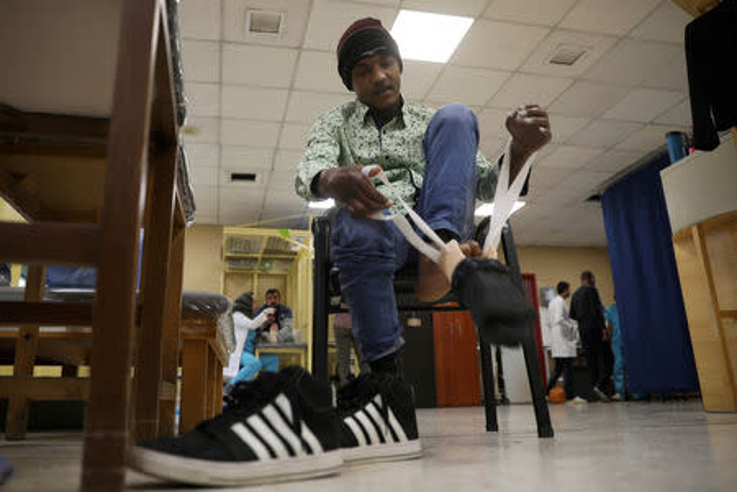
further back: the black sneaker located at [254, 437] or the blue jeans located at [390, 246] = blue jeans
